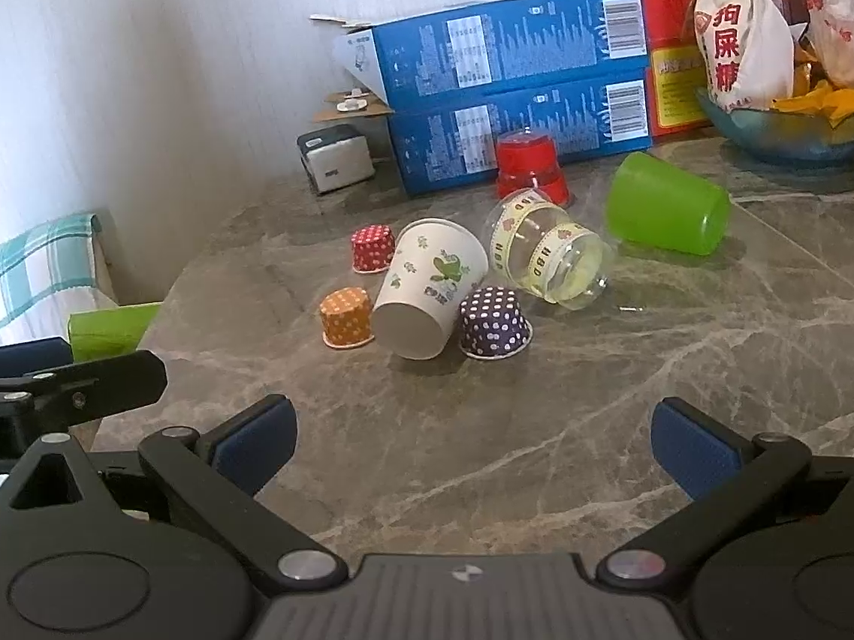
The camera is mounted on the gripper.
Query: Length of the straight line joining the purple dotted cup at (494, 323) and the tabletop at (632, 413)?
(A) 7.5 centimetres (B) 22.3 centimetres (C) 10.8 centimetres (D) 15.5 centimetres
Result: C
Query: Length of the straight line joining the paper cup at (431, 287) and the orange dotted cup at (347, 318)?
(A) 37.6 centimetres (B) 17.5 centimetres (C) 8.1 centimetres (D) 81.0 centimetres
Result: C
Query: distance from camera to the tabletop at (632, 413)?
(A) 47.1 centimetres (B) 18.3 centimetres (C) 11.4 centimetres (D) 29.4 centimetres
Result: D
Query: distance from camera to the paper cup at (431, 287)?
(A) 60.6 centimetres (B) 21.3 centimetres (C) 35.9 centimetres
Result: C
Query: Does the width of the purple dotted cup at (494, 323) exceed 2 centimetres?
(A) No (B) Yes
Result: B
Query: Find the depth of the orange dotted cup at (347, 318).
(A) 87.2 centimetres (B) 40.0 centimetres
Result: B
